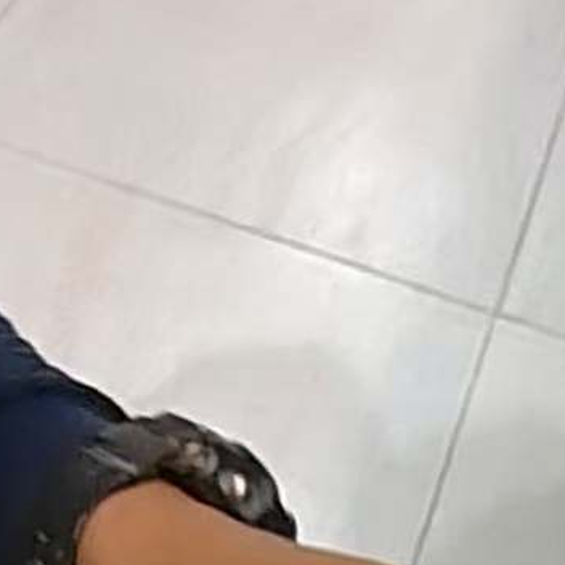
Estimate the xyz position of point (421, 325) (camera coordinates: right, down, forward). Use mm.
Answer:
(132, 41, 1038)

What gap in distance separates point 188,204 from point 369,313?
20.7 cm

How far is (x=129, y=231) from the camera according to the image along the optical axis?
1.088m

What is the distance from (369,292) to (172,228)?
8.11 inches

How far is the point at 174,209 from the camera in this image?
1079mm

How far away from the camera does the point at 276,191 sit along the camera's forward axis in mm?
1076

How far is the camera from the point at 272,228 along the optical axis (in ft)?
3.480

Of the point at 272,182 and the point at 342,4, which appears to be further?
the point at 342,4

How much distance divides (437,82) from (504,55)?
8.3 cm

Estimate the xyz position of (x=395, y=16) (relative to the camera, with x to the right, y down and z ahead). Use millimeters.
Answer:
(132, -311, 1255)

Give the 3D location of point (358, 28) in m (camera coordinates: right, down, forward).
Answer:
(0.089, -0.298, 1.257)

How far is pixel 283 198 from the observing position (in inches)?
42.09

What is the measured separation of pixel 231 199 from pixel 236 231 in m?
0.032

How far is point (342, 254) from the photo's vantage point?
41.23 inches

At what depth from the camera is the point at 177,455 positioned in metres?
0.286

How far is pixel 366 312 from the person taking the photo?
1051 mm

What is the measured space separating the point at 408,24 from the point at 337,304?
389 millimetres

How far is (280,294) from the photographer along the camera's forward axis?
42.26 inches

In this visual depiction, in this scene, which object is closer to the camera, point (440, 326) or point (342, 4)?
point (440, 326)

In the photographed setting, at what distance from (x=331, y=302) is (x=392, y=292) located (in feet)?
0.202
